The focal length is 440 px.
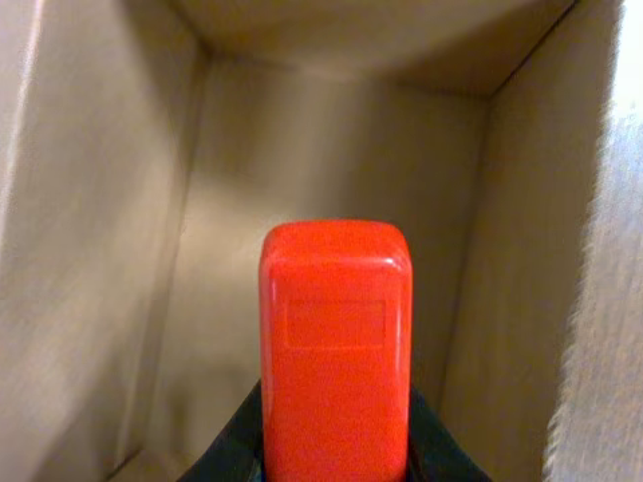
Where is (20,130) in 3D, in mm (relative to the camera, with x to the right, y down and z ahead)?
(-70, -26, 103)

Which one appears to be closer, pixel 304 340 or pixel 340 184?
pixel 304 340

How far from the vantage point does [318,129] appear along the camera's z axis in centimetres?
19.9

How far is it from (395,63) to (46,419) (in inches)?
6.80

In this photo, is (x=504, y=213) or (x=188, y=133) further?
(x=188, y=133)

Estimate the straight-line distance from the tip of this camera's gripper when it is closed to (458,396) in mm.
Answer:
98

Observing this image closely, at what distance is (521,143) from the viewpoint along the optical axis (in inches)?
5.75

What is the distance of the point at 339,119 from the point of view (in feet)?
0.651

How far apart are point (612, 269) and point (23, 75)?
0.739 feet

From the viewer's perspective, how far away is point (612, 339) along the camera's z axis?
191 millimetres

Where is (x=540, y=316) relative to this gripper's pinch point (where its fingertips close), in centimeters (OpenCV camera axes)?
(5.5, -1.4, 1.8)

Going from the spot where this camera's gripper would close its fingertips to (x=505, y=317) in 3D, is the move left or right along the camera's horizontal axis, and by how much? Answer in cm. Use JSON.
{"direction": "right", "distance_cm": 5.7}

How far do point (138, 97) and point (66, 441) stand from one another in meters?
0.114

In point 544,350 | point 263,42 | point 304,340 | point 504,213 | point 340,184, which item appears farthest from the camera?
point 340,184

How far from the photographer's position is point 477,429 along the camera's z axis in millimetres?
146

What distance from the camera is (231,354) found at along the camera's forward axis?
202 millimetres

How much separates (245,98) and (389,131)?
0.221 ft

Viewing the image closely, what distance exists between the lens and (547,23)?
127 millimetres

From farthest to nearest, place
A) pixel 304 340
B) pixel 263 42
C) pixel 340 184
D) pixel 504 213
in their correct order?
pixel 340 184
pixel 263 42
pixel 504 213
pixel 304 340

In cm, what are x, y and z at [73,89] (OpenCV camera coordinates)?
(-6.6, -4.0, 11.7)

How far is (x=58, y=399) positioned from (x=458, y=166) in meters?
0.175

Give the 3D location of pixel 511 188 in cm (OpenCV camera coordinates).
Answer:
(6.8, -1.9, 15.2)

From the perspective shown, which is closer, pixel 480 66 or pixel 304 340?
pixel 304 340

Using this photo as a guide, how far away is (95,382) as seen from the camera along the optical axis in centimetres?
15.1

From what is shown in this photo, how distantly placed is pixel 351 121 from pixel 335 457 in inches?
6.45

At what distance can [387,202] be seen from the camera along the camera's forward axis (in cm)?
19.7

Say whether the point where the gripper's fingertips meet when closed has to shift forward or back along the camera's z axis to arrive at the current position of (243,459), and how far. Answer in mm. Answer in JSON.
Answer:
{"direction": "back", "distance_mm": 35}
